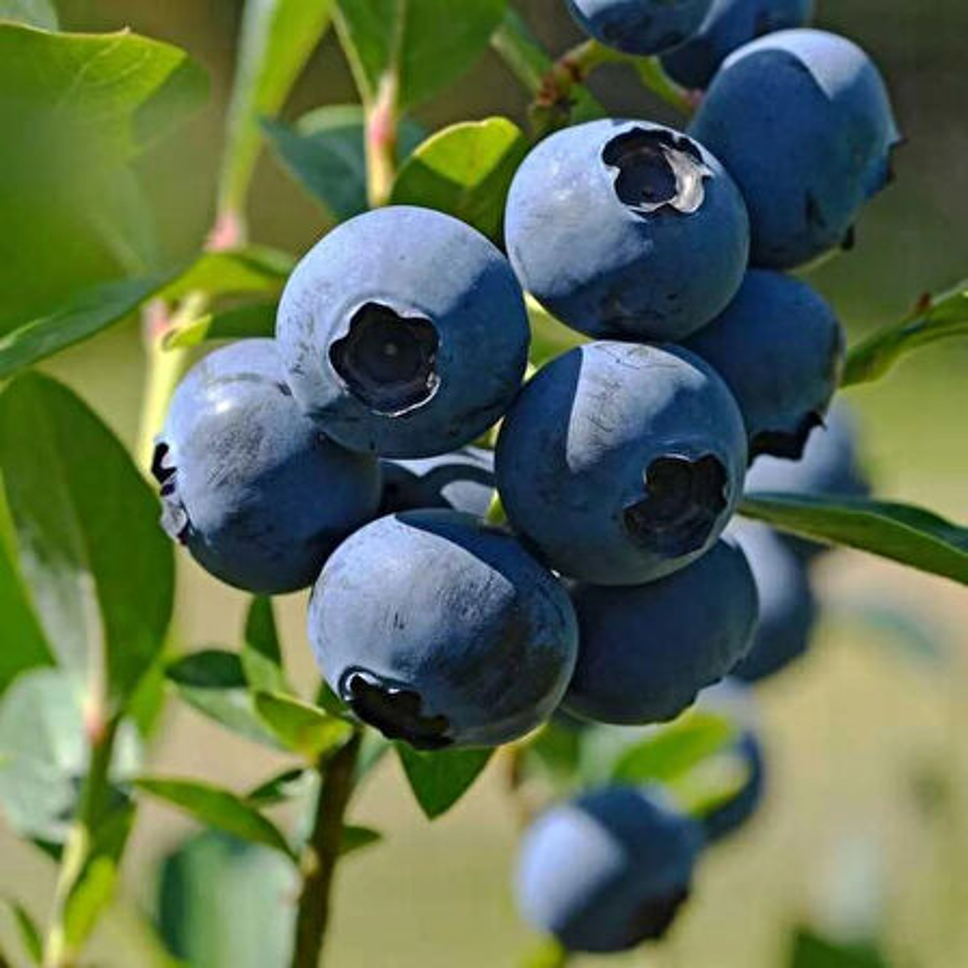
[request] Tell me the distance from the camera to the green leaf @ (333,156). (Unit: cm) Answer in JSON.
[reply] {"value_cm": 24.2}
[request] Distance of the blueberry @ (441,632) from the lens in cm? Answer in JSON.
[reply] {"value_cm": 19.5}
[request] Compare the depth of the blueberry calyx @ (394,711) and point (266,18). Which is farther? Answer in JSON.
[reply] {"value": "point (266,18)"}
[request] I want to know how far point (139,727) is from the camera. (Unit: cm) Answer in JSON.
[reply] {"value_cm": 26.7}
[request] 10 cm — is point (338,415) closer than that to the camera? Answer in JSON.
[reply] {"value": false}
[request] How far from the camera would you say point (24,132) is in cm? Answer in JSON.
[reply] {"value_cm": 21.6}
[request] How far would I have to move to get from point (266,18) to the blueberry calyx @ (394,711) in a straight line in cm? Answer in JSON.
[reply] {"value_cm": 8.8}
